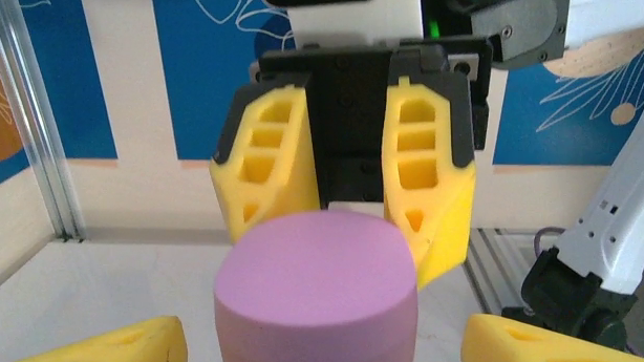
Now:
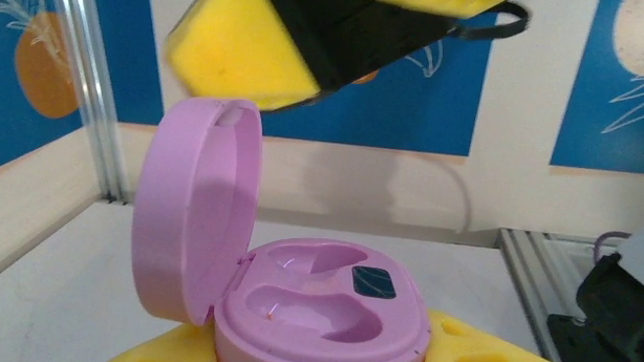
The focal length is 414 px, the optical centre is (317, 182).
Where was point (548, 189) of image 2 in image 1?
[494, 187]
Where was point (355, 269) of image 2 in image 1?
on the gripper
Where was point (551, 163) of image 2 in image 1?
[493, 163]
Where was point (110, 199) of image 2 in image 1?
[65, 238]
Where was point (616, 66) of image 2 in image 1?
[541, 71]
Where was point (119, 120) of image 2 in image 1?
[67, 156]
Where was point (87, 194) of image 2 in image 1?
[40, 235]
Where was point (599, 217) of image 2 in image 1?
[543, 209]
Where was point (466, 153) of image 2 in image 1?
hidden
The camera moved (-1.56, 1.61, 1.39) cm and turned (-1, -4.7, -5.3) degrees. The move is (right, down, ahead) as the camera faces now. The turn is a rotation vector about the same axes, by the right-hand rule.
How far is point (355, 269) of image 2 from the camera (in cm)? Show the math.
Same point in image 1: it moves with the camera, so can't triangulate
Depth by eye ≈ 9.0 cm
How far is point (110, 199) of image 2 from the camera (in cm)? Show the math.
Same point in image 1: (65, 238)
Lens distortion: small
Corrected for the turn = (65, 238) rotated by (1, 4.7, 5.3) degrees = (106, 207)
Parallax in y = 207 − 199 = 8 px, too small to triangulate
Depth by eye ≈ 80.3 cm
